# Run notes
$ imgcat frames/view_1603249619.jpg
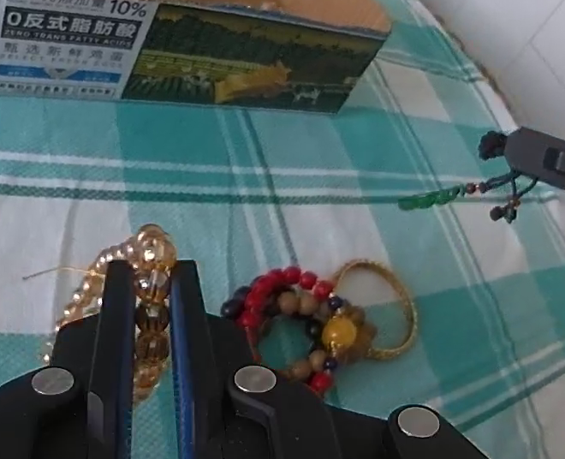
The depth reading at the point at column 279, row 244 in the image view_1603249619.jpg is 12.3 inches.
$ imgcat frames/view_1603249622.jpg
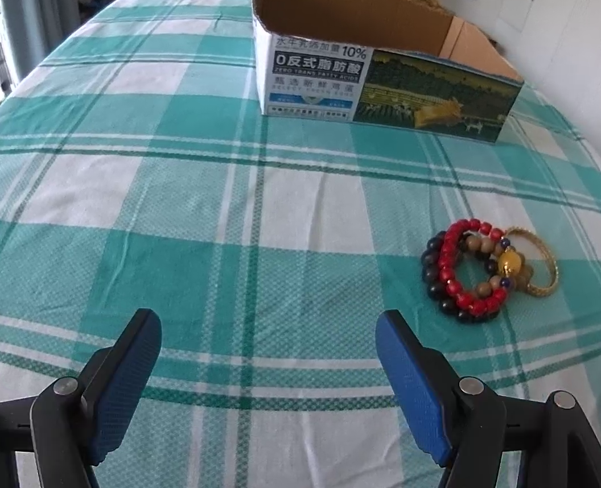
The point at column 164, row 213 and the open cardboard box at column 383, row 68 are 8.5 inches apart.
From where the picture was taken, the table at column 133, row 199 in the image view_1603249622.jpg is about 8.5 inches away.
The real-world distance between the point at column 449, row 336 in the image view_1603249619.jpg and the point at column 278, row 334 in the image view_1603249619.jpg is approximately 5.3 inches.
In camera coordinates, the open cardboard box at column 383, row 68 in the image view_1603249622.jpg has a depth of 10.6 inches.
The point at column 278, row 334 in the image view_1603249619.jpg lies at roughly 10.9 inches from the camera.
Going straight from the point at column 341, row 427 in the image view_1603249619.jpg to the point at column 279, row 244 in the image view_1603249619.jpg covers 9.1 inches.
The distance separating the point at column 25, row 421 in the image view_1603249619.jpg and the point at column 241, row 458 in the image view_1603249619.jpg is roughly 1.3 inches.
